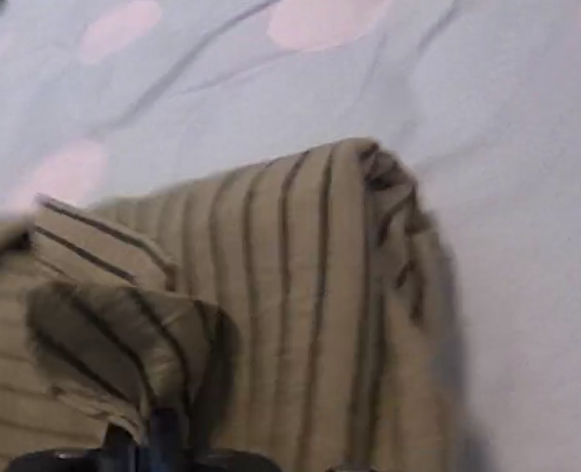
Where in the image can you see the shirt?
(120,330)

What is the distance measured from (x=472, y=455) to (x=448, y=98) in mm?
156

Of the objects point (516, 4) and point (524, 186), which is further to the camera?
point (516, 4)

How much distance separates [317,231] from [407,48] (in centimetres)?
16.8

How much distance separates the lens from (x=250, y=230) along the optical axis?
0.178 meters

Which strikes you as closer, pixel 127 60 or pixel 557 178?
pixel 557 178

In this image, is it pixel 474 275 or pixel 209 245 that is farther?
pixel 474 275

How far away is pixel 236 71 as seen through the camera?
34.6 cm

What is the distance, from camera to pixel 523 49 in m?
0.267

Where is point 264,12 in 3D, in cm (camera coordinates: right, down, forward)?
(-1.2, -13.9, 37.4)

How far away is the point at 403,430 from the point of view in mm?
140

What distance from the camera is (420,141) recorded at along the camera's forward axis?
26.1 cm

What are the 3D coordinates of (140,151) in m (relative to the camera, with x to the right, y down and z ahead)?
(-0.082, -0.048, 0.338)

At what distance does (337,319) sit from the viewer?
0.501ft

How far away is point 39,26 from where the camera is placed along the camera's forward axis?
1.772ft

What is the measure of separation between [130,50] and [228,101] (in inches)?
5.15

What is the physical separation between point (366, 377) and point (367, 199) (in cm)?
5.1

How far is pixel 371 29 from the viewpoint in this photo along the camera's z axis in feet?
1.049
